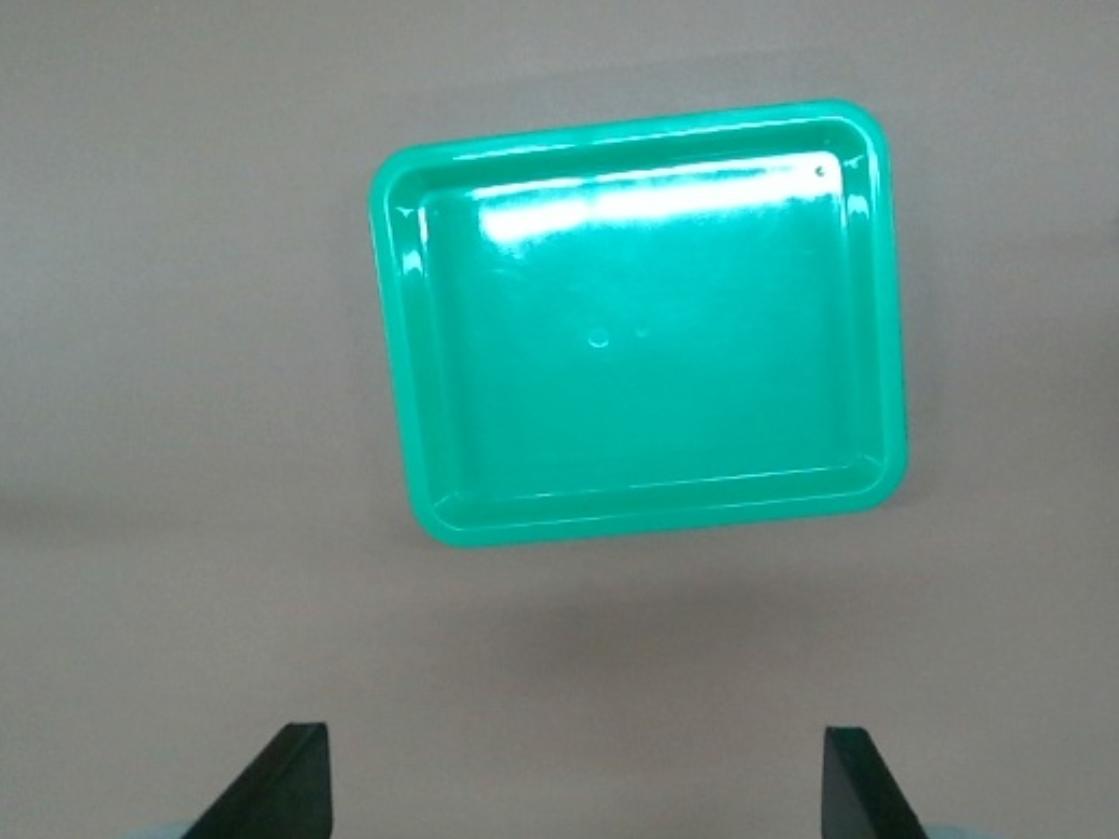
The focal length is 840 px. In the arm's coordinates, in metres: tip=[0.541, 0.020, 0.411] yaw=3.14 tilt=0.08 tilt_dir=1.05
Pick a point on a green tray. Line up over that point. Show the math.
Green tray: pixel (641, 313)
Where the gripper would land: (642, 422)
Error right in the picture ≈ 0.000 m
Error up in the picture ≈ 0.074 m
Picture right, in the arm's axes = (cos(yaw), sin(yaw)) = (cos(3.14), sin(3.14)) = (-1.000, 0.002)
Picture up, in the arm's axes = (-sin(yaw), cos(yaw)) = (-0.002, -1.000)
Move = error right × picture right + error up × picture up = 0.000 × (-1.000, 0.002) + 0.074 × (-0.002, -1.000) = (0.000, -0.074) m
Target = tip + move = (0.541, 0.020) + (0.000, -0.074) = (0.541, -0.054) m
Distance to move = √(0.000² + (-0.074)²) = 0.074 m
Lined up to begin with (within 0.02 m)? 0.074 ≥ 0.02, so no
